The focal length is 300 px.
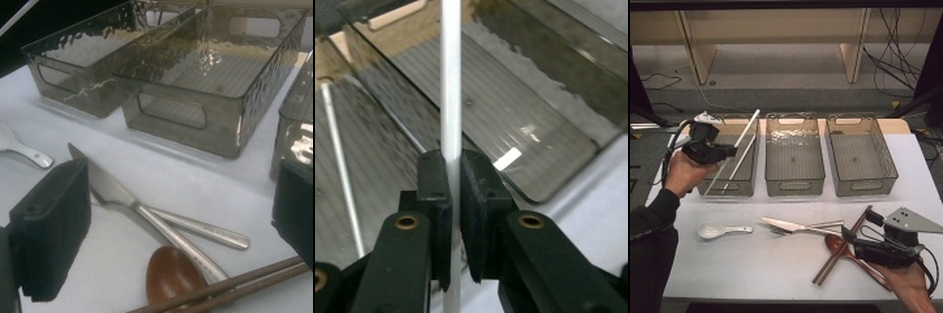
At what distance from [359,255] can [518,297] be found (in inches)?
7.99

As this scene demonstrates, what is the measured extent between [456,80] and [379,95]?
0.767 ft

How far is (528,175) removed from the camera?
0.30m

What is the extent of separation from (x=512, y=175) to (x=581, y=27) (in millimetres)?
162

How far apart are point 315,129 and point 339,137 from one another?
0.03m

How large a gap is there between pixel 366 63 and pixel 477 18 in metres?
0.17

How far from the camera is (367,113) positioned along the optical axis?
0.972ft

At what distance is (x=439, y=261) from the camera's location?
0.246 feet

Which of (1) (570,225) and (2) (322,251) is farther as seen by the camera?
(1) (570,225)

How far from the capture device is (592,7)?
449 mm

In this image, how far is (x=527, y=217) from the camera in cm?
7.0

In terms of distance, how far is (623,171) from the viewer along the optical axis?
0.33m

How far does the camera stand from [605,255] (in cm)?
27.9

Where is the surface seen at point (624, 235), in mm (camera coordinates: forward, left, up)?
(292, -136, -71)

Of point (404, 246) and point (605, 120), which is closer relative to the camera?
point (404, 246)

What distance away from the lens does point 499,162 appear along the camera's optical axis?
30.4 cm

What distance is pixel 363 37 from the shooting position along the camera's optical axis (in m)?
0.26

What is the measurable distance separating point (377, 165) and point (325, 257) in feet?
0.30

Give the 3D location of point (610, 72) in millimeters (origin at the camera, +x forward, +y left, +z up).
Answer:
(286, -122, 75)

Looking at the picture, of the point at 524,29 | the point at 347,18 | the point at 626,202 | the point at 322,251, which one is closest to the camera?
the point at 322,251

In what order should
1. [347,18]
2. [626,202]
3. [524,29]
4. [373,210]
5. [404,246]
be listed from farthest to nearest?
[524,29]
[626,202]
[347,18]
[373,210]
[404,246]

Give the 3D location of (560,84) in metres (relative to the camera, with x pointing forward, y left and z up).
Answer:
(0.334, -0.092, 0.077)

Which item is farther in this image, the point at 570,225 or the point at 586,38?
the point at 586,38
